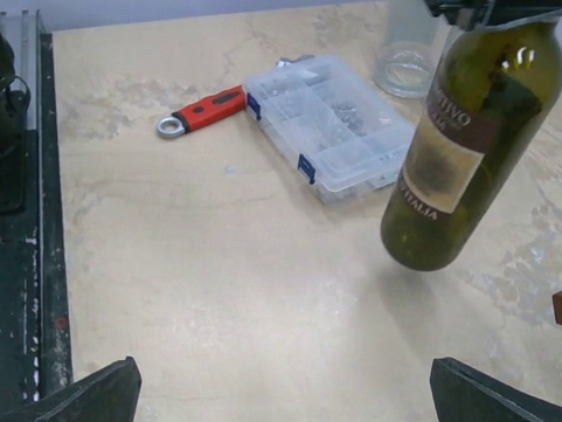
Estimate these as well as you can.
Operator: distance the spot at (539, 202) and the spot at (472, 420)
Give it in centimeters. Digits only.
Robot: 52.8
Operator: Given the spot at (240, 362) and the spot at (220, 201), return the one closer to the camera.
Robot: spot at (240, 362)
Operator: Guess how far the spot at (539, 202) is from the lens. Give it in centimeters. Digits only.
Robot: 57.1
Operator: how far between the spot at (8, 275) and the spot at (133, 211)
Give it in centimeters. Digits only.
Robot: 13.1
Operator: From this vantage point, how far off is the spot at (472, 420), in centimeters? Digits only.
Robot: 11.0
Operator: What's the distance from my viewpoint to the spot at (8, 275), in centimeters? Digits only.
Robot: 46.8
